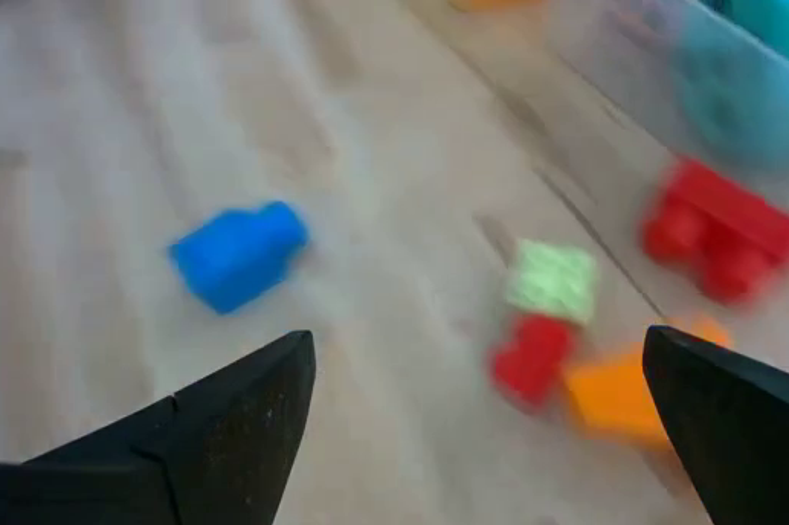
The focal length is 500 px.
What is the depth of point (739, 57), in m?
0.199
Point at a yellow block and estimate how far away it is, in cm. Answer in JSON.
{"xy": [611, 399], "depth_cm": 17.9}
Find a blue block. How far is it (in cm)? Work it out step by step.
Position in the image: (231, 257)
Edges: (188, 287), (297, 217)
Size in pixels = sqrt((297 - 188)^2 + (287 - 217)^2) = 130 px
Physical size ≈ 5.8 cm
Distance from the camera = focal length * physical size / size in pixels = 500 * 5.8 / 130 = 22.3 cm
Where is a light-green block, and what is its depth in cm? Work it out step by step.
Position in the image: (554, 273)
Edges: (513, 270), (595, 289)
Size in pixels = sqrt((595 - 513)^2 + (289 - 270)^2) = 84 px
Physical size ≈ 3.6 cm
Distance from the camera = focal length * physical size / size in pixels = 500 * 3.6 / 84 = 21.4 cm
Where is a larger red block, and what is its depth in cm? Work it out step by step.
Position in the image: (716, 231)
Edges: (659, 200), (779, 273)
Size in pixels = sqrt((779 - 659)^2 + (273 - 200)^2) = 140 px
Physical size ≈ 5.6 cm
Distance from the camera = focal length * physical size / size in pixels = 500 * 5.6 / 140 = 20.0 cm
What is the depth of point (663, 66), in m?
0.265
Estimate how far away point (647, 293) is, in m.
0.228
